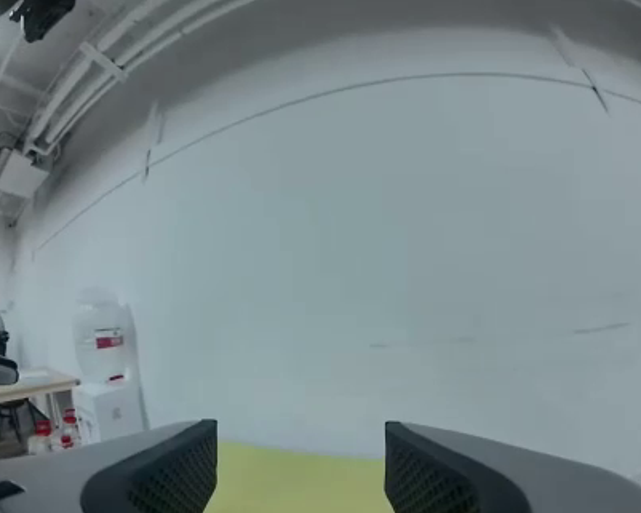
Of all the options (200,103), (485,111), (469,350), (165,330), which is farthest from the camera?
(200,103)

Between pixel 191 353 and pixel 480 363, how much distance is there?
1.153m

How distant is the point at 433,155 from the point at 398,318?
61.0cm

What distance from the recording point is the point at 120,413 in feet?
2.740

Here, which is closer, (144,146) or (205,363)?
(205,363)

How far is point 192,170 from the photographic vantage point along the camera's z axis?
3.844ft

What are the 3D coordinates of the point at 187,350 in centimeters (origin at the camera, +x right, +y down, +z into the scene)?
(-60.9, 41.6, 95.0)

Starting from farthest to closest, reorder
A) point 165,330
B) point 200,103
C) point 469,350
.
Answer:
point 200,103, point 165,330, point 469,350

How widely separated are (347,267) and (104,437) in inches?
55.57

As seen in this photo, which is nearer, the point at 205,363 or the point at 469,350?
the point at 469,350

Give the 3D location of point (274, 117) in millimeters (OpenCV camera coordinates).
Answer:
(-209, -668, 1096)

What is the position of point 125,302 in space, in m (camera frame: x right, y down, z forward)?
(-1.131, 0.228, 1.138)

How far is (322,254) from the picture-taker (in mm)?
879

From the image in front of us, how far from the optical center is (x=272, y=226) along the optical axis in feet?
3.150

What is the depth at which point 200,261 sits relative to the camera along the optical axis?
40.42 inches

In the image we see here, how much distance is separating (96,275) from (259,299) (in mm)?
1353

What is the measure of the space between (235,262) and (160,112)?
1.393 meters

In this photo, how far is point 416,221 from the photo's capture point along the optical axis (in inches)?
32.26

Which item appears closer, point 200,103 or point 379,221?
point 379,221

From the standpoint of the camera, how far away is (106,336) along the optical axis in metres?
0.929

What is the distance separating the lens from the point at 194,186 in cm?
114.1

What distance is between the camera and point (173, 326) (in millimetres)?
1001

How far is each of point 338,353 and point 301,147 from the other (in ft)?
2.756
